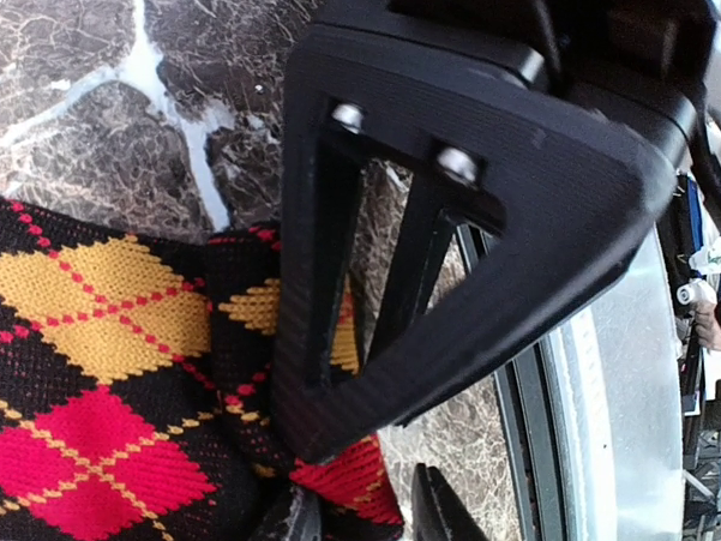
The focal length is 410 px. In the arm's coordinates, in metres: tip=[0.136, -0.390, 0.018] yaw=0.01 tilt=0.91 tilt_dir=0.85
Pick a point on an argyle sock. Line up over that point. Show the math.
Argyle sock: at (130, 440)
Spot straight below the gripper: (365, 486)
Error right in the picture ≈ -0.053 m
Error up in the picture ≈ 0.014 m
Picture right, in the arm's axes = (cos(yaw), sin(yaw)) = (cos(0.01), sin(0.01)) = (1.000, 0.010)
Picture up, in the arm's axes = (-sin(yaw), cos(yaw)) = (-0.010, 1.000)
Move = error right · picture right + error up · picture up = -0.053 · (1.000, 0.010) + 0.014 · (-0.010, 1.000) = (-0.053, 0.013) m
Target = tip + move = (0.136, -0.390) + (-0.053, 0.013) = (0.083, -0.377) m
Distance to move = √((-0.053)² + 0.013²) = 0.055 m
Lined up to begin with (within 0.02 m)? 0.055 ≥ 0.02, so no
